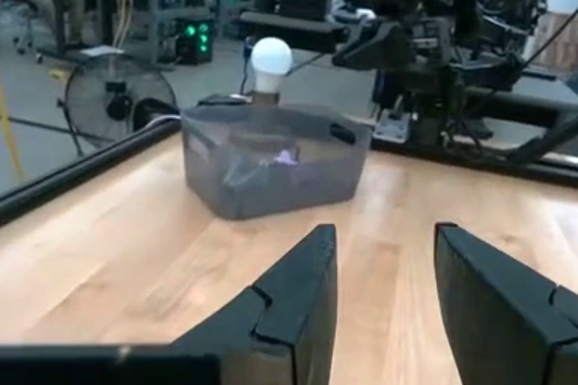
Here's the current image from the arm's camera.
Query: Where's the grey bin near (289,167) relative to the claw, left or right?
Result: Left
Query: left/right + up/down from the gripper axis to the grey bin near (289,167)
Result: 2.4 inches to the left, then 5.0 inches down
